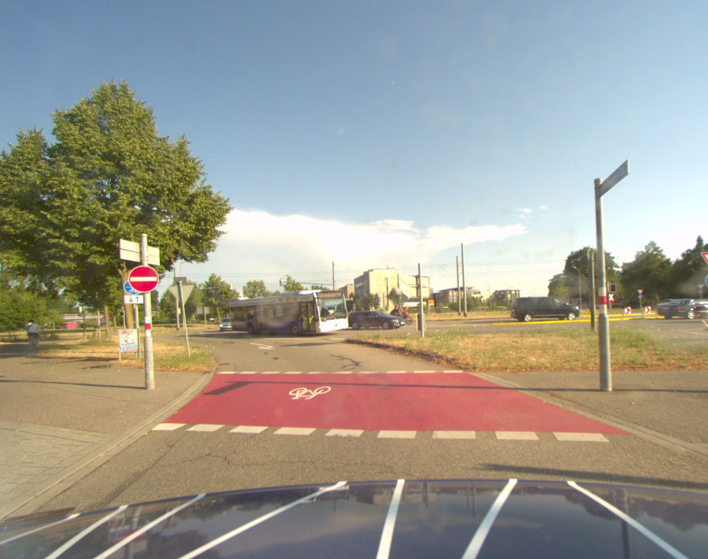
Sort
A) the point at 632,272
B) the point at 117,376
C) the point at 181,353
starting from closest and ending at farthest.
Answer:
the point at 117,376, the point at 181,353, the point at 632,272

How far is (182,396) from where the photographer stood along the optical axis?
303 inches

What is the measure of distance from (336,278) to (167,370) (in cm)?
3857

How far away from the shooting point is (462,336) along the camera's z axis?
49.6 ft

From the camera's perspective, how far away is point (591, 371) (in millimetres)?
6576

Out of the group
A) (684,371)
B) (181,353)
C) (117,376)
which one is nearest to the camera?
(684,371)

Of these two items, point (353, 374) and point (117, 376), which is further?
point (117, 376)

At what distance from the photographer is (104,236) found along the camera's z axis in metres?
13.4

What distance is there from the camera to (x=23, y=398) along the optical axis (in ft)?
27.5

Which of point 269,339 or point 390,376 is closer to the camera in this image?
point 390,376

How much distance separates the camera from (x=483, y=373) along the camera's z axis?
729 centimetres

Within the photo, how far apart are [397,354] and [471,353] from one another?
2827 millimetres

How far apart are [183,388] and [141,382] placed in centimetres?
191

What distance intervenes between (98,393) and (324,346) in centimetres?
901

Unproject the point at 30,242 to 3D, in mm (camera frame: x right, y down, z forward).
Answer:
(-11233, -1186, 13763)

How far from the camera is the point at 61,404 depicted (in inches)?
299

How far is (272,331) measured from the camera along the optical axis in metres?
24.9

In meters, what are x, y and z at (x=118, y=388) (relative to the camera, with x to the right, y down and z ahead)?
(-5.85, 2.81, 9.11)

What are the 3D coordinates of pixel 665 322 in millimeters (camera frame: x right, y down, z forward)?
(20326, 2690, 18722)

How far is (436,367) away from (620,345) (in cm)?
602

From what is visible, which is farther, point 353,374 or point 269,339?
point 269,339

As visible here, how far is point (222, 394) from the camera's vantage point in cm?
765

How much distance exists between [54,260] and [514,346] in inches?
696
